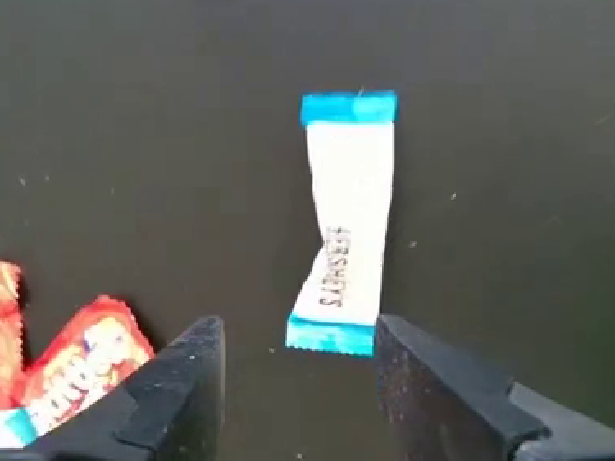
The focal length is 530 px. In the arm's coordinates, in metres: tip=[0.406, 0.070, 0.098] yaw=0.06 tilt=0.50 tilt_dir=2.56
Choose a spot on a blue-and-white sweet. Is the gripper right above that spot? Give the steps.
Blue-and-white sweet: at (345, 220)
Spot straight below the gripper: (383, 284)
Offset right in the image ≈ -0.014 m
Offset up in the image ≈ 0.022 m
Image right, in the arm's axes = (cos(yaw), sin(yaw)) = (cos(0.06), sin(0.06)) = (0.998, 0.060)
Image up, in the arm's axes = (-sin(yaw), cos(yaw)) = (-0.060, 0.998)
Move = offset right × image right + offset up × image up = -0.014 × (0.998, 0.060) + 0.022 × (-0.060, 0.998) = (-0.015, 0.021) m
Goal = tip + move = (0.406, 0.070) + (-0.015, 0.021) = (0.391, 0.091) m
Length of the move = √((-0.015)² + 0.021²) = 0.026 m
Lined up (within 0.02 m)? 0.026 ≥ 0.02, so no
